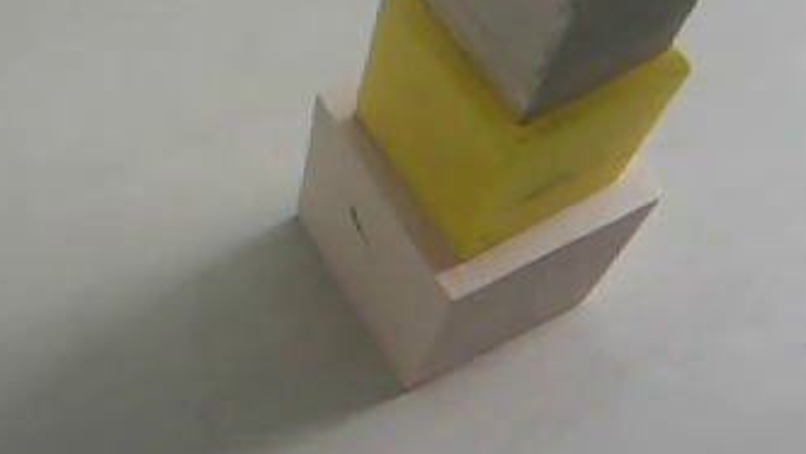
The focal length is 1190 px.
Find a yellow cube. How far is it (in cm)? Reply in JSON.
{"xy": [489, 176], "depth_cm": 31.2}
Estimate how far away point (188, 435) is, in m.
0.403
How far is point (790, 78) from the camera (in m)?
0.495
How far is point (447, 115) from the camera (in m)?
0.316
